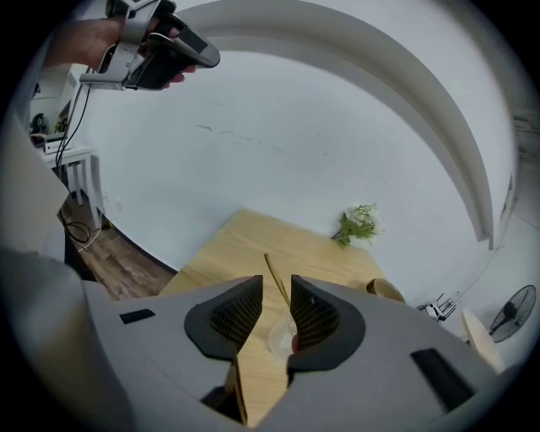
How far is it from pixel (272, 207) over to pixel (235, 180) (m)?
roughly 0.177 meters
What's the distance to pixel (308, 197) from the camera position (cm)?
I'd estimate 46.5 centimeters.
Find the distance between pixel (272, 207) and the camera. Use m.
Estimated at 0.495 meters.
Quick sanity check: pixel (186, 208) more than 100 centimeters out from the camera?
no
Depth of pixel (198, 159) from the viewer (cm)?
Estimated at 45.2 centimeters.
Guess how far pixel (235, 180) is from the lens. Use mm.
I'd estimate 470 millimeters.
